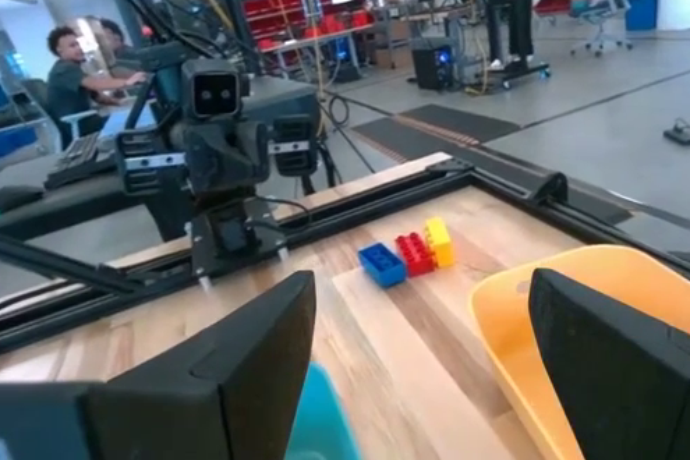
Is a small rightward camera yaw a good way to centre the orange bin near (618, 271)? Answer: yes
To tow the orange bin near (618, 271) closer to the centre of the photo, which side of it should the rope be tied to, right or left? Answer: left
